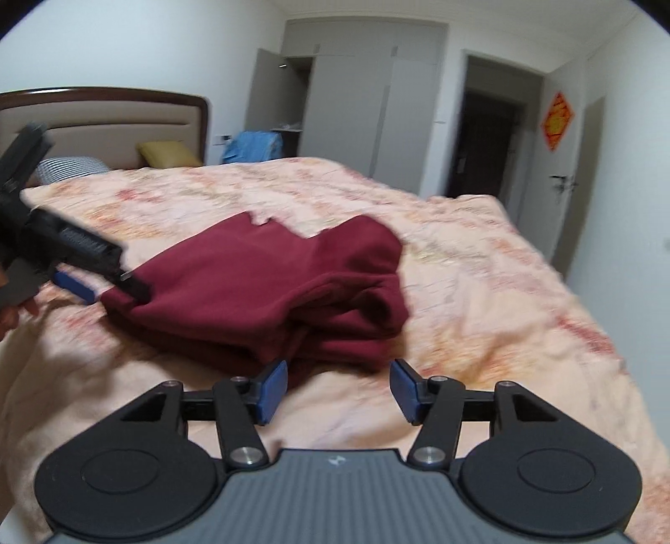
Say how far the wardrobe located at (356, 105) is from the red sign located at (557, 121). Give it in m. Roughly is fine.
About 1.9 m
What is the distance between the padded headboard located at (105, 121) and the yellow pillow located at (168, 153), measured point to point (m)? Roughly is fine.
About 0.5 m
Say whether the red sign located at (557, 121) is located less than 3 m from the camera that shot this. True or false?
True
